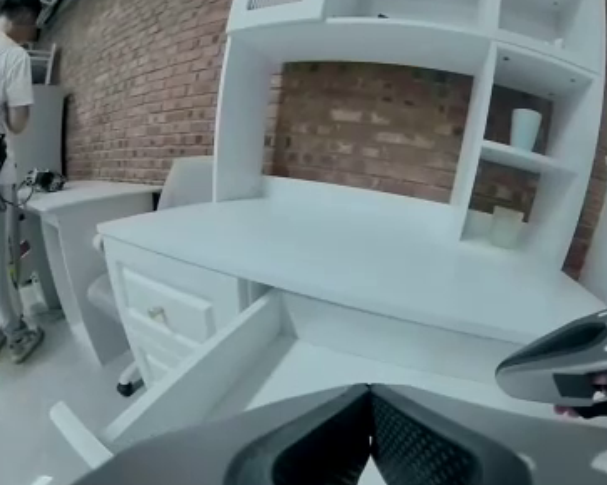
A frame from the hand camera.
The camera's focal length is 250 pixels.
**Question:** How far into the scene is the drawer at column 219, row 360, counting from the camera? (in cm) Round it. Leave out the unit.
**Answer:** 28

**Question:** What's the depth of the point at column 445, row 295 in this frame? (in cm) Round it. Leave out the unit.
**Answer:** 29

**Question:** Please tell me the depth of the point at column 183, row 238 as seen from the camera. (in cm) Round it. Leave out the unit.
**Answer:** 46

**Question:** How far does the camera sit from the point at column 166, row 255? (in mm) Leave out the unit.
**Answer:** 419

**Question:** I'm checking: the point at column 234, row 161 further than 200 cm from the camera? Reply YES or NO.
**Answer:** NO

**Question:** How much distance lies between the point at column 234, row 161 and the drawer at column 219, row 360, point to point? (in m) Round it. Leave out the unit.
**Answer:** 0.73

